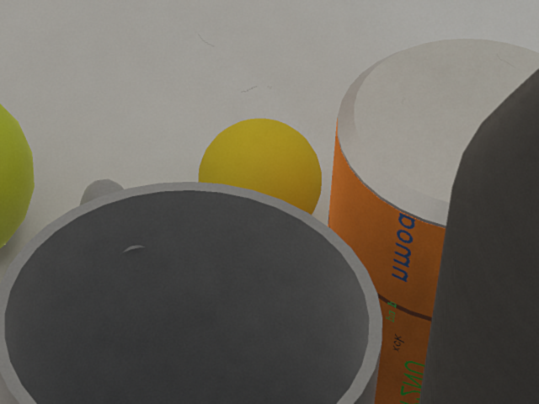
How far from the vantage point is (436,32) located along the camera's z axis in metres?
0.65

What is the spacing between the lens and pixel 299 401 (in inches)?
18.18

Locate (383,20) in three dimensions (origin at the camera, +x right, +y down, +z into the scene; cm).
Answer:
(4.3, -6.8, 65.3)

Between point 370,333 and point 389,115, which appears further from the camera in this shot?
point 389,115

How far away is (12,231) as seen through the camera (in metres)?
0.54

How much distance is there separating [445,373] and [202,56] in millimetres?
393

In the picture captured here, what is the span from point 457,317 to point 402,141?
0.656 feet

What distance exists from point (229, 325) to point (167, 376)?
0.03 meters

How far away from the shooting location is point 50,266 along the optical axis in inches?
16.43

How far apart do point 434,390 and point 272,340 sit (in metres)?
0.20

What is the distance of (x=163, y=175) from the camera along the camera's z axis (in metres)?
0.59

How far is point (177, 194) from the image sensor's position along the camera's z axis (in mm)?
425

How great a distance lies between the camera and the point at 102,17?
2.125 feet

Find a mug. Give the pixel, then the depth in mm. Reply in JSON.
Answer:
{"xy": [187, 304], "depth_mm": 453}

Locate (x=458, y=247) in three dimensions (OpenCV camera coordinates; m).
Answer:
(0.026, 0.006, 0.240)

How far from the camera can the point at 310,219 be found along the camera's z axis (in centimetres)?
41.9

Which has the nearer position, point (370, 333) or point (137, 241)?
point (370, 333)

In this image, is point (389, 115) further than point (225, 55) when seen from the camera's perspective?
No
